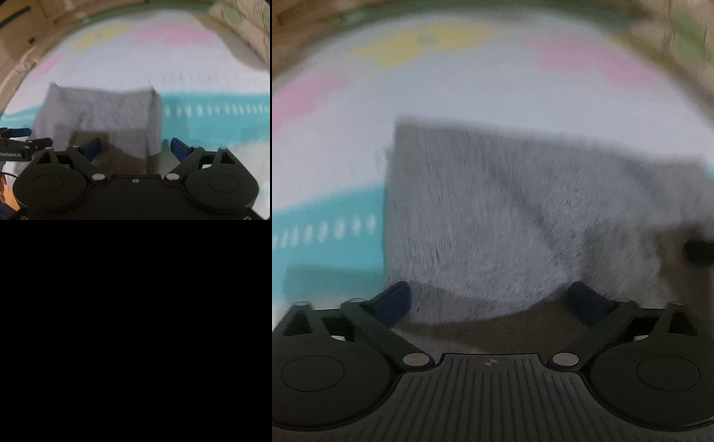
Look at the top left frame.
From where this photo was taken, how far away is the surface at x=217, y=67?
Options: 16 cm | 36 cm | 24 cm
24 cm
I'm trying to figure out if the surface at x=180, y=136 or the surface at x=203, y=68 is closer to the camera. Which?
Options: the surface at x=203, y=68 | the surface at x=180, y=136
the surface at x=180, y=136
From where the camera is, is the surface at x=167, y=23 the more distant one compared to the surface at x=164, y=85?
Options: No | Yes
Yes
